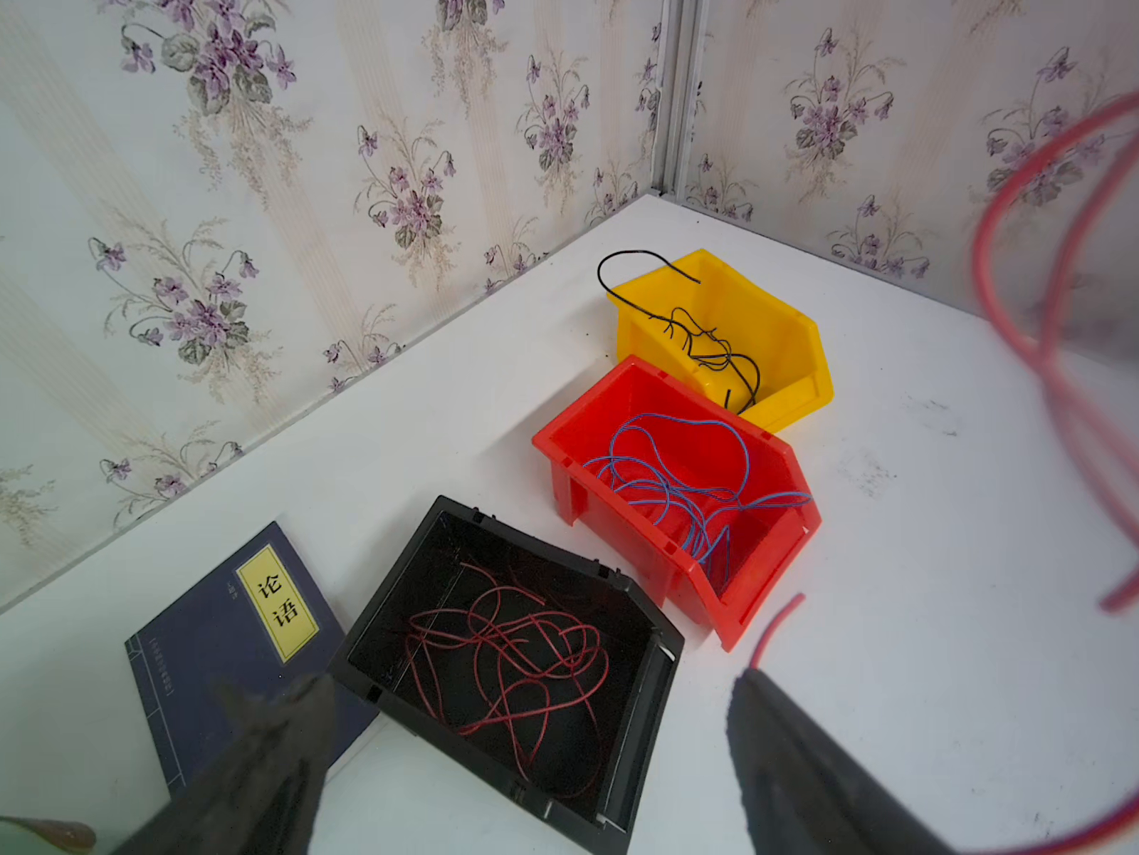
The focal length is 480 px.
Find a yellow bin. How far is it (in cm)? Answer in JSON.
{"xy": [727, 304], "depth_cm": 47.4}
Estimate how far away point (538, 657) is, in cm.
33.4
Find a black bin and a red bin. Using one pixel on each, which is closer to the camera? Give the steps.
Black bin: pixel (642, 675), depth ≈ 28.3 cm
Red bin: pixel (770, 532), depth ≈ 33.1 cm
Compare the depths: 28.3 < 33.1
Closer: black bin
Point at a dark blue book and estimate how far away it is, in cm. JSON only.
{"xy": [248, 630], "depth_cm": 35.8}
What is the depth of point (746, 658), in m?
0.326
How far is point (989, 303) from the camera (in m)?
0.570
